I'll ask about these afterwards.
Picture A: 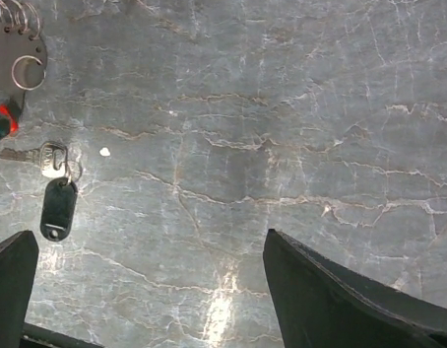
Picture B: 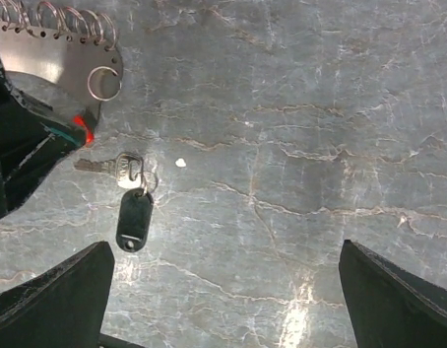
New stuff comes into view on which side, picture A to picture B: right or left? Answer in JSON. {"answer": "left"}
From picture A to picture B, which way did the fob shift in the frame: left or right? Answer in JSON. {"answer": "right"}
